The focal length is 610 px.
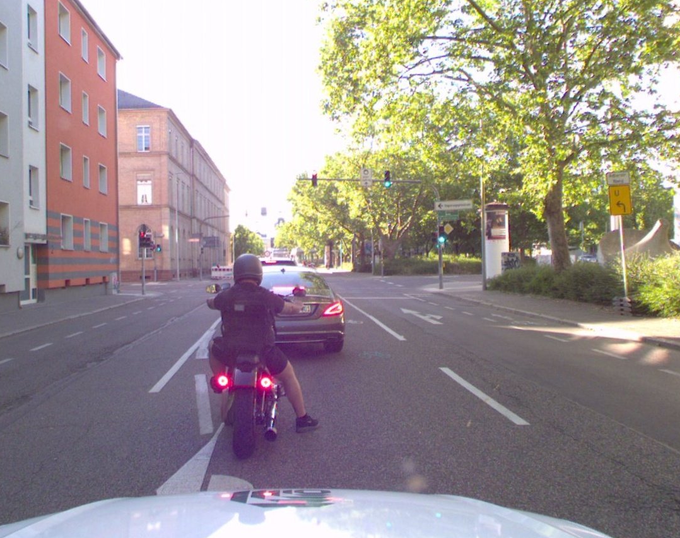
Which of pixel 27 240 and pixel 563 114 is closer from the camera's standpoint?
pixel 563 114

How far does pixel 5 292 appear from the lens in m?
17.8

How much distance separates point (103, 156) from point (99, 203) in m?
2.35

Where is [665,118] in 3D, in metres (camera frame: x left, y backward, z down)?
(-9.99, -20.38, -4.67)

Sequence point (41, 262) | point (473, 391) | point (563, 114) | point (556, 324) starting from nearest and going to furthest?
point (473, 391)
point (556, 324)
point (563, 114)
point (41, 262)

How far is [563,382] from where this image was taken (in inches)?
310

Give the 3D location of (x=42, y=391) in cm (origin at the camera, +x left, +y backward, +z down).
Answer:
(376, -731, 151)

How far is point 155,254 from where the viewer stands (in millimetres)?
47115

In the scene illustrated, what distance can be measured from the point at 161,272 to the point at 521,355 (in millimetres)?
41113

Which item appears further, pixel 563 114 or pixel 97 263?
pixel 97 263

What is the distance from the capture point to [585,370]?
29.0 feet

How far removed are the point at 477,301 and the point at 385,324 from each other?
8664mm

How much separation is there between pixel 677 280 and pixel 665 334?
2996 mm

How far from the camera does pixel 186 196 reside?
5634cm

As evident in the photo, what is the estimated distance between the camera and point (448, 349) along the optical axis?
34.3 feet

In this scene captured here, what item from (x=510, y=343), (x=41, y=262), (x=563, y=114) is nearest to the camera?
(x=510, y=343)

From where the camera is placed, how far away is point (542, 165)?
2069 cm

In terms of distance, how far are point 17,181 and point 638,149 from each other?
2050 centimetres

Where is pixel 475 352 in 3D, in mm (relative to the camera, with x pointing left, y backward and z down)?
(-2089, -10188, 1318)

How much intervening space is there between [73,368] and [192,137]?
52172 mm

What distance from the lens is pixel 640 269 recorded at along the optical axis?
16.3 m

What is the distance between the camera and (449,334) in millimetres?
12717

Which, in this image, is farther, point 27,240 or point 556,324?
point 27,240
